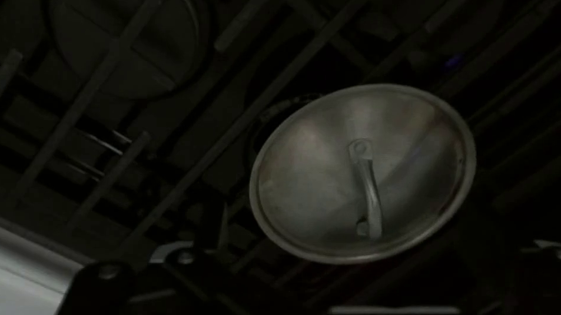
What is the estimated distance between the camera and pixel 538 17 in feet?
1.024

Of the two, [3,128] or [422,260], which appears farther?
[422,260]

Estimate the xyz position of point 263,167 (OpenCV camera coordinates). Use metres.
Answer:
(-0.014, 0.008, 0.347)

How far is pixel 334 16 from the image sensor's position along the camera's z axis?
29.3cm

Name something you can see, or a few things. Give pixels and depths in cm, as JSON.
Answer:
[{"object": "lid", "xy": [307, 183], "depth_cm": 37.0}]

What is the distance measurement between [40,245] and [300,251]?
0.836ft

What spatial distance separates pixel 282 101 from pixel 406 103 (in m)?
0.095

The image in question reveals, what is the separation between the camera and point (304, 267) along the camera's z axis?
0.442 meters

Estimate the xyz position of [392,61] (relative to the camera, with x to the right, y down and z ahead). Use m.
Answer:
(0.080, -0.069, 0.316)

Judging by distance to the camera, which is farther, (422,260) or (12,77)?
(422,260)

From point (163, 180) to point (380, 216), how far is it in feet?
0.622

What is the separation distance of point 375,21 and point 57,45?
0.231 m

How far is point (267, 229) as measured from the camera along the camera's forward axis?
1.185ft

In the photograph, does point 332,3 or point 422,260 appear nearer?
point 332,3

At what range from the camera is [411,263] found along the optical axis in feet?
1.427

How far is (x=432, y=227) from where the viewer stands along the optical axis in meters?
0.369

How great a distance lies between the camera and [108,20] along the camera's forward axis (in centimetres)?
31.0

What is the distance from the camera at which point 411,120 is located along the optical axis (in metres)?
0.347
